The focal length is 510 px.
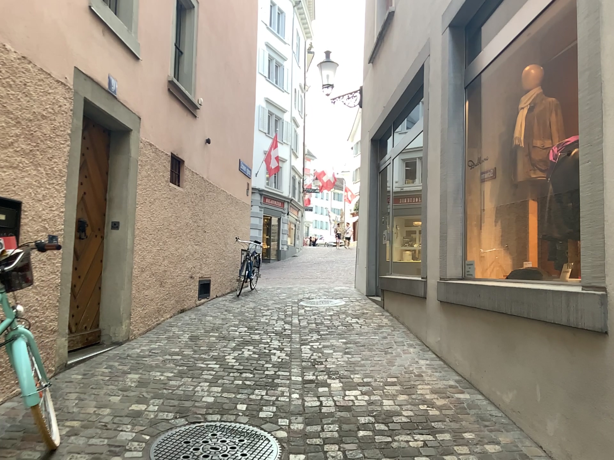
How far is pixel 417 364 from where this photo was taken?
14.3 feet

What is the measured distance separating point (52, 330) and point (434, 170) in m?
3.45

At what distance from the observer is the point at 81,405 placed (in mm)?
3219

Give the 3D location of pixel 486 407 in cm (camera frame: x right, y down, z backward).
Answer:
(121, 116, -334)

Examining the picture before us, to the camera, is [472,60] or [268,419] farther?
[472,60]

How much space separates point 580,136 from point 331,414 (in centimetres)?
216

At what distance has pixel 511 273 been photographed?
434 cm

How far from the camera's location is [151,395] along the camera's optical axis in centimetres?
347

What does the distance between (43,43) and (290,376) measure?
9.98 feet

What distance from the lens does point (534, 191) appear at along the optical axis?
4082 mm

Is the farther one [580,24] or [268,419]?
[268,419]

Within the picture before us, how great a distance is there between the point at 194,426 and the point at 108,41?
143 inches

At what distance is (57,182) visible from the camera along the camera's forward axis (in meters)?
3.77

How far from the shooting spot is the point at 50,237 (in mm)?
3725

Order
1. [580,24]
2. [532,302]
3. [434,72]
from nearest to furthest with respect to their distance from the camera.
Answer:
[580,24] < [532,302] < [434,72]

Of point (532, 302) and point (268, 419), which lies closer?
point (532, 302)

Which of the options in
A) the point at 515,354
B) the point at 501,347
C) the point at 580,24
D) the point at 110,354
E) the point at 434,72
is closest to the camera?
the point at 580,24

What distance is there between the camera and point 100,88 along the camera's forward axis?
15.0 ft

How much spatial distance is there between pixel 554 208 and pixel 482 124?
4.06ft

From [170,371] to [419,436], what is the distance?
2049 mm

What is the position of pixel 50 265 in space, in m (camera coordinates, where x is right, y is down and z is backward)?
(-1.85, 0.26, -3.76)

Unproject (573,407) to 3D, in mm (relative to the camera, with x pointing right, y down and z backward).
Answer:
(1322, 864, -2494)

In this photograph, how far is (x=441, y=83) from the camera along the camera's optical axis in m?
4.68
